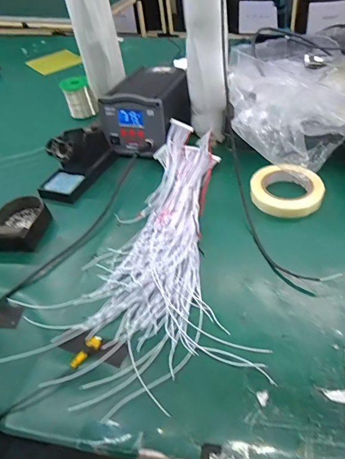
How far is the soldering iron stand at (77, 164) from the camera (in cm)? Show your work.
Endpoints: (101, 129), (39, 195)
True size ≈ 16.2 cm
Size in the image = √((101 - 39)² + (195 - 129)²) = 91 px
Focal length ≈ 350 px
Depth = focal length × true size / size in the image = 350 × 16.2 / 91 = 62.3 cm
